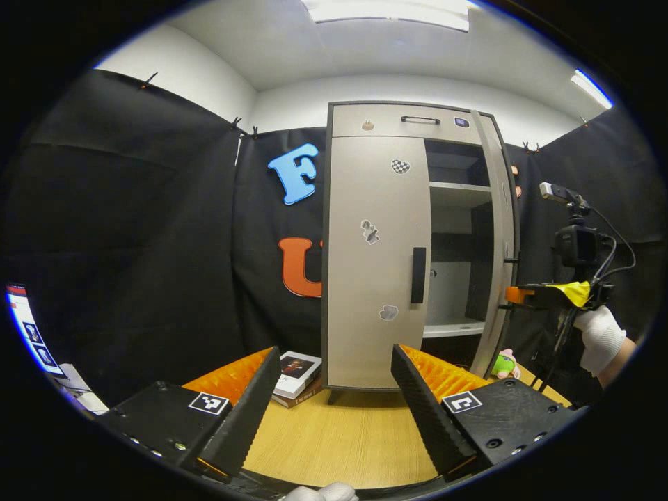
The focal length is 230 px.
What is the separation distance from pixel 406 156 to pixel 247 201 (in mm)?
587

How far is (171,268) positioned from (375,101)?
2.830 ft

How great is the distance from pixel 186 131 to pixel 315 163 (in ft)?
1.98

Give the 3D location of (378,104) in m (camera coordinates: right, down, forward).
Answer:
(0.095, -0.370, 0.389)

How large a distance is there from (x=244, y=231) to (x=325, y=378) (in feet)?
1.97

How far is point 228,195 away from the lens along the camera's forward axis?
77.4 centimetres

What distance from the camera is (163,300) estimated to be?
613mm

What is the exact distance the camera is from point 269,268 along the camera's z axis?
738 millimetres

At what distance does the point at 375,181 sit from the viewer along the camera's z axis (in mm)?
405

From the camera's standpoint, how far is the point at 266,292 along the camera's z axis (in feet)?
2.42

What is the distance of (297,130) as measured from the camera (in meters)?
0.73

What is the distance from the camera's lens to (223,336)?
737 mm

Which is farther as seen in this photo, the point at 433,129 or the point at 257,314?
the point at 257,314

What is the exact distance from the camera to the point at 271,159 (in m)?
0.74

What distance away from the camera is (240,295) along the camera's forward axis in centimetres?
76.1

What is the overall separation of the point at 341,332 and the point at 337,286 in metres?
0.11

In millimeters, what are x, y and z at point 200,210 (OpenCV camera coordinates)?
(-521, -177, 741)

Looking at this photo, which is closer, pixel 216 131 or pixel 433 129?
pixel 433 129

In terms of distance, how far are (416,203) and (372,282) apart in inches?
7.42

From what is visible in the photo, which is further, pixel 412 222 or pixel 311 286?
pixel 311 286

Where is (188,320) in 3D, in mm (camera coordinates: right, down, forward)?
(-564, 301, 684)
